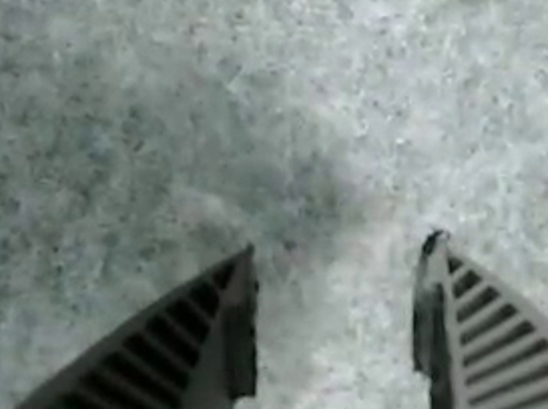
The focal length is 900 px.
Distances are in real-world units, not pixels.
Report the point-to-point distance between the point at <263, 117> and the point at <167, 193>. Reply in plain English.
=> Approximately 0.8 inches.
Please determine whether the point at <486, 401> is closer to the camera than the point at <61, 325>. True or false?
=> true
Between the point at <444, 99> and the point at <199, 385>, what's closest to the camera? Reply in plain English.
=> Looks like the point at <199, 385>.
